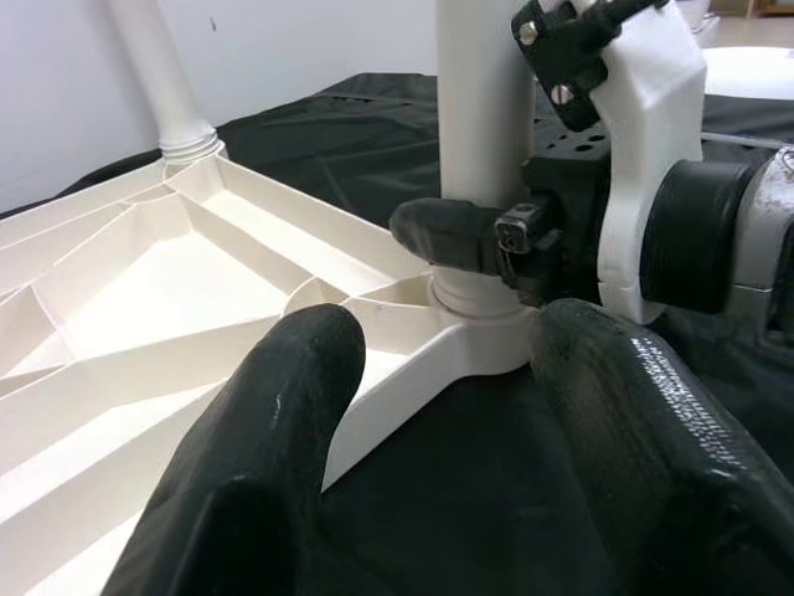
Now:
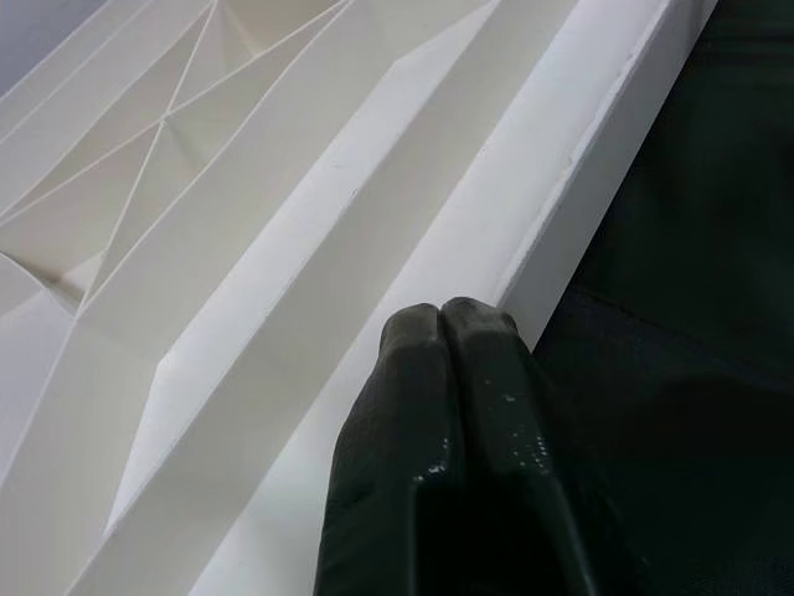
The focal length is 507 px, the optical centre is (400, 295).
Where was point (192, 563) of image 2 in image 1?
out of view
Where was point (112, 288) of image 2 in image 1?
out of view
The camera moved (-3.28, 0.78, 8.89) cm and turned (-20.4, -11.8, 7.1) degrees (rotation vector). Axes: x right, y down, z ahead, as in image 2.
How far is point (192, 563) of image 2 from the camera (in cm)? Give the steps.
In image 1: out of view, so can't triangulate
Depth by eye ≈ 10.5 cm
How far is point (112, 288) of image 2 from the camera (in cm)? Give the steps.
In image 1: out of view, so can't triangulate
Depth by eye ≈ 14.5 cm
